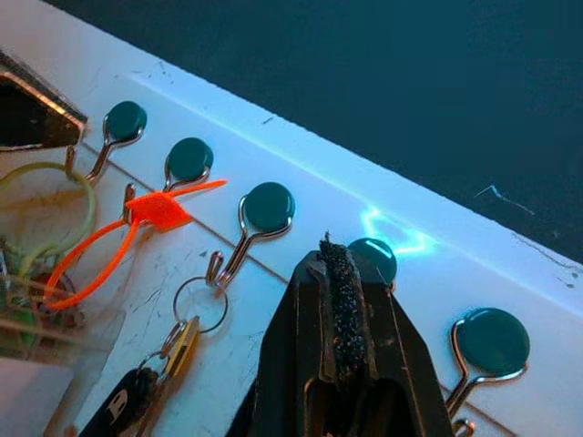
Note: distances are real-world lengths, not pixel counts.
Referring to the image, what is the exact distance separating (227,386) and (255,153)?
9.9 centimetres

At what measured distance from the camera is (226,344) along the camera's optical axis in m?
0.150

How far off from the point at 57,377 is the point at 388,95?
18.6 cm

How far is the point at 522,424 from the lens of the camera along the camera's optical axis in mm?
114

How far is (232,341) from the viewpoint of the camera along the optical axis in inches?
5.89

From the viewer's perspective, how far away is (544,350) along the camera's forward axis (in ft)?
0.394

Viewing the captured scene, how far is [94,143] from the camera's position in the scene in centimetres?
19.8

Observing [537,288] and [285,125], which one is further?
[285,125]

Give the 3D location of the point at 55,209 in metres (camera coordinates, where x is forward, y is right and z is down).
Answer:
(0.194, -0.125, -0.002)

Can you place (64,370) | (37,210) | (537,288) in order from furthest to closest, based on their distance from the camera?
(37,210) → (64,370) → (537,288)

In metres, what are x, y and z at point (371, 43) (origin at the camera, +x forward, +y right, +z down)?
(0.176, 0.038, -0.081)

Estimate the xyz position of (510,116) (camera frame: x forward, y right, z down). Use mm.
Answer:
(151, 90, -40)

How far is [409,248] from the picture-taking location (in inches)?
5.55

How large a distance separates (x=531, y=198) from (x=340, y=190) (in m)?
0.073

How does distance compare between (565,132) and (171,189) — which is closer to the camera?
(565,132)

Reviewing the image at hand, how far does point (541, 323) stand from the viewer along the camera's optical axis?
12.3cm

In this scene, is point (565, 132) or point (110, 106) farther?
point (110, 106)

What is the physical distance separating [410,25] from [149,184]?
145mm

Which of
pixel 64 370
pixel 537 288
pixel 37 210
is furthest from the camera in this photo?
pixel 37 210

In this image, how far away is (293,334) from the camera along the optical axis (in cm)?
7.3

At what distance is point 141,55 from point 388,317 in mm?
204

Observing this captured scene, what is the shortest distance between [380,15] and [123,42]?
0.482 ft

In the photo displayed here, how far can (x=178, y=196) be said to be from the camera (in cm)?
17.4
